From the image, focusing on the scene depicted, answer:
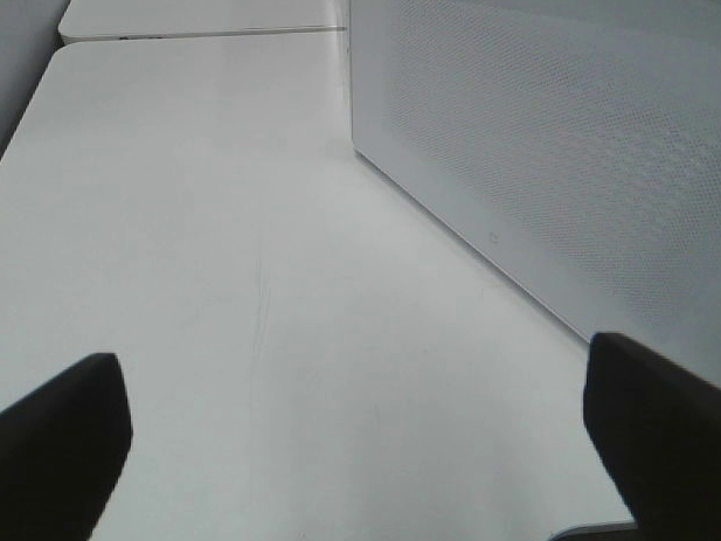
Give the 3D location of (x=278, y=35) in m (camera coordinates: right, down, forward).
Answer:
(-0.097, -0.278, 0.674)

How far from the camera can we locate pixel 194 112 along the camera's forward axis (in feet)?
1.93

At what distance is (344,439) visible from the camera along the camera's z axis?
0.37 m

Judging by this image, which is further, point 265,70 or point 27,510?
point 265,70

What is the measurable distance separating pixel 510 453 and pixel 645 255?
0.469 feet

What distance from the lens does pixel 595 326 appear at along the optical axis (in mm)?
385

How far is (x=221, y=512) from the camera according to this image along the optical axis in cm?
34.7

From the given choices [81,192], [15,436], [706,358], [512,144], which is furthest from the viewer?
[81,192]

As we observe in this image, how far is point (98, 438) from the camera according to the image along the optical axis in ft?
0.36

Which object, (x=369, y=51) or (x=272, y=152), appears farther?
(x=272, y=152)

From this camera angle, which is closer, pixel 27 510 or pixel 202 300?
pixel 27 510

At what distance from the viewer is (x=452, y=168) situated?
42.6cm

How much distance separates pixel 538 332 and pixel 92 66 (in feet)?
1.85

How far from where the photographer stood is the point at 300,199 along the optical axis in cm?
50.5

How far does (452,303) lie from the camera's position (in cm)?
42.9

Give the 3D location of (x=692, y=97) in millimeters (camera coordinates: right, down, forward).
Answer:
(147, -77, 255)

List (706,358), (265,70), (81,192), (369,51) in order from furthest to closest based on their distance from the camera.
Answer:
1. (265,70)
2. (81,192)
3. (369,51)
4. (706,358)

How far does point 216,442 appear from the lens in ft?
1.22

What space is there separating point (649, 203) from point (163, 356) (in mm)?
325

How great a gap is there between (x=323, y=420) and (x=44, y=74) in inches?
20.95

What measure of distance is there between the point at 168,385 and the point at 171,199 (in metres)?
0.18

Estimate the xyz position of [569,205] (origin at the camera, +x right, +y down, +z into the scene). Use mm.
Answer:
(126, -40, 348)

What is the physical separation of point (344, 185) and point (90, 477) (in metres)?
0.42
